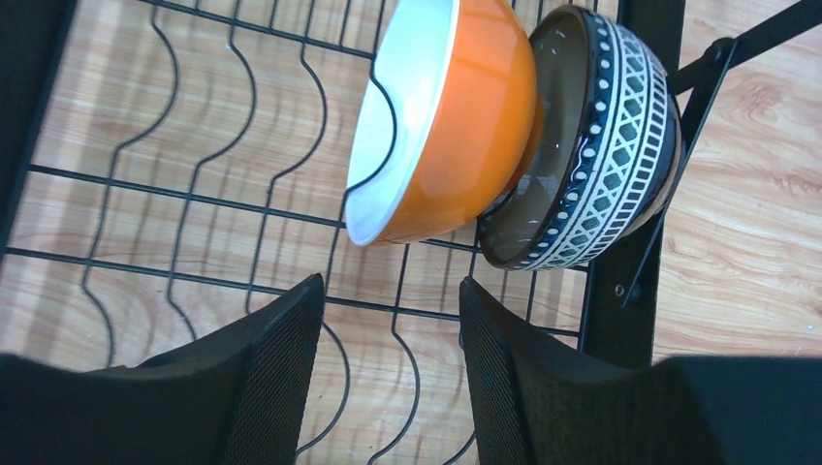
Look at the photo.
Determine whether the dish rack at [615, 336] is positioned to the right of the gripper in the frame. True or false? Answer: True
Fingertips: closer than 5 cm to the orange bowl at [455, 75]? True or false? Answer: False
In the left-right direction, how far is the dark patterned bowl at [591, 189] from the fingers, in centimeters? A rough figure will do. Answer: 7 cm to the right
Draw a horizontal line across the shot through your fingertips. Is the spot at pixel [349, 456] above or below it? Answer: Below
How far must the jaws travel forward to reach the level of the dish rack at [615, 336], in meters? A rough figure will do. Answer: Approximately 0.01 m
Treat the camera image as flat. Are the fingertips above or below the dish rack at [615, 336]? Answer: Above
